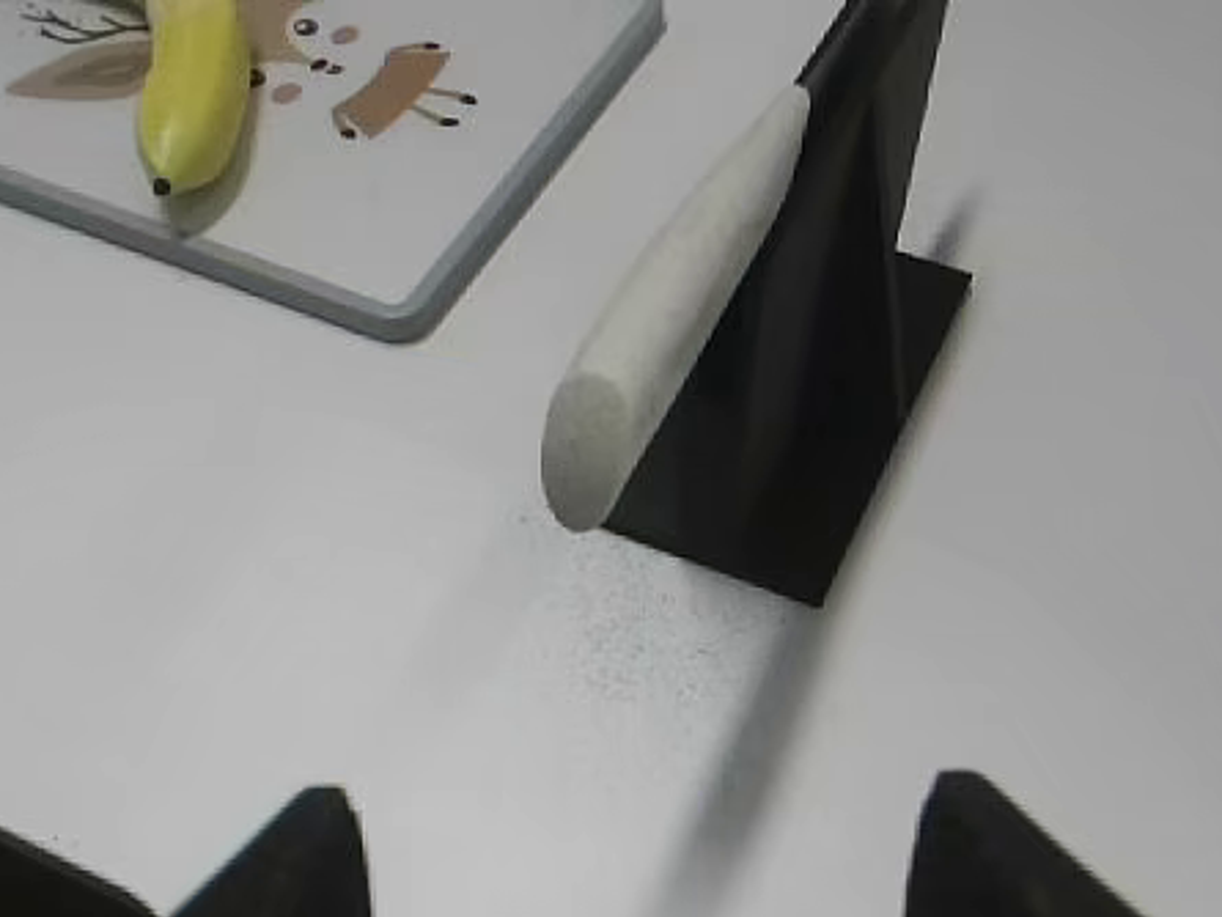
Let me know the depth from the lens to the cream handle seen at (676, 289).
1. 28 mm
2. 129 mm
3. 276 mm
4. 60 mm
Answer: 3.
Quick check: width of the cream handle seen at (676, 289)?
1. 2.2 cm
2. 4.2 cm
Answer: 1.
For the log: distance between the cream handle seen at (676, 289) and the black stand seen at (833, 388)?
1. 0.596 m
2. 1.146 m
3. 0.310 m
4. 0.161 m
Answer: 4.
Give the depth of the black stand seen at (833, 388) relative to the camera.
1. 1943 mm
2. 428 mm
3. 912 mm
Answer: 2.
